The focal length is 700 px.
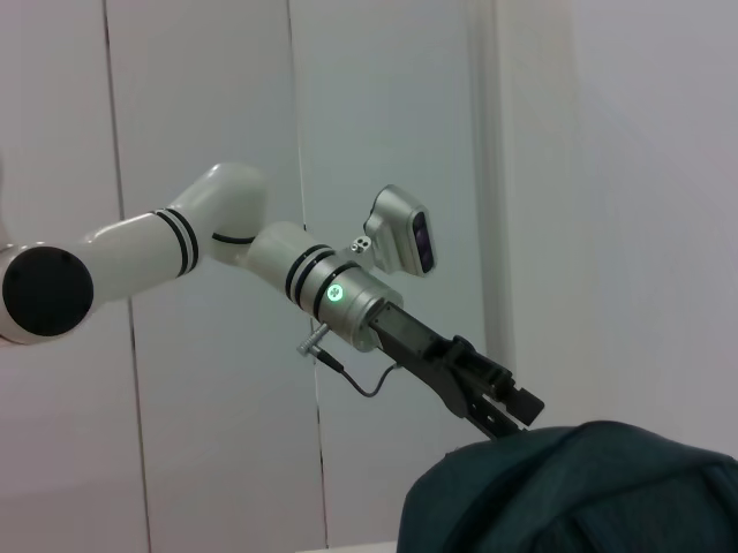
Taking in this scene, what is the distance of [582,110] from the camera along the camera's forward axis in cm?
96.2

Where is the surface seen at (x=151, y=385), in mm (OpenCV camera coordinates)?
(-420, 199, 1311)

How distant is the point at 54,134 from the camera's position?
48.87 inches

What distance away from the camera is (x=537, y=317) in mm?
1178

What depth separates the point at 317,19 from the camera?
4.374 ft

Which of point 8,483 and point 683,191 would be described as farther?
point 8,483

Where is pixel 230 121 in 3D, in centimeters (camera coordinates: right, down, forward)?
(-27.6, -29.7, 132.0)

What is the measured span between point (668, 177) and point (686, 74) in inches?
4.25

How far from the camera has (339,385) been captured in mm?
1351

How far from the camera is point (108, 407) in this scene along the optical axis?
4.272ft

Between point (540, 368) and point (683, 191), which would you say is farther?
point (540, 368)

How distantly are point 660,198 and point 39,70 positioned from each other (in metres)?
1.04

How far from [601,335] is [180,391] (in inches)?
30.77

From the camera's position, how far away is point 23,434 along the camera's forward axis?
50.56 inches

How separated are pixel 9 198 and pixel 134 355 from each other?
349mm

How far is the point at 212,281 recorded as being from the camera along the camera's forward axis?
1326 millimetres

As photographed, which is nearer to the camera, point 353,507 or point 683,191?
point 683,191

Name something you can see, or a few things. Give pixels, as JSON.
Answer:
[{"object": "bag", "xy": [577, 483]}]
